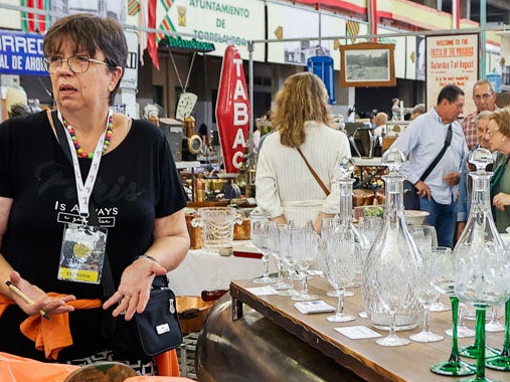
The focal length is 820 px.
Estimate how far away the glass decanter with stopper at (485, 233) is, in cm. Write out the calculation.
Opposite edges: (490, 149), (490, 329)
Real size ≈ 35.3 cm
Apparent size = 329 - 149 = 180 px
Depth = focal length × real size / apparent size = 820 × 35.3 / 180 = 160.8 cm
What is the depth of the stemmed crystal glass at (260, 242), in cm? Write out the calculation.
Opposite edges: (263, 214), (262, 284)
Real size ≈ 18.2 cm
Apparent size = √((263 - 262)² + (284 - 214)²) = 70 px
Depth = focal length × real size / apparent size = 820 × 18.2 / 70 = 213.2 cm
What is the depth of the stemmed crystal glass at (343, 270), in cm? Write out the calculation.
Opposite edges: (339, 219), (341, 322)
Real size ≈ 22.3 cm
Apparent size = √((341 - 339)² + (322 - 219)²) = 103 px
Depth = focal length × real size / apparent size = 820 × 22.3 / 103 = 177.5 cm
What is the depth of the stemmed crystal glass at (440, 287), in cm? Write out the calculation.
Opposite edges: (447, 247), (425, 343)
Real size ≈ 19.5 cm
Apparent size = √((447 - 425)² + (343 - 247)²) = 98 px
Depth = focal length × real size / apparent size = 820 × 19.5 / 98 = 163.2 cm
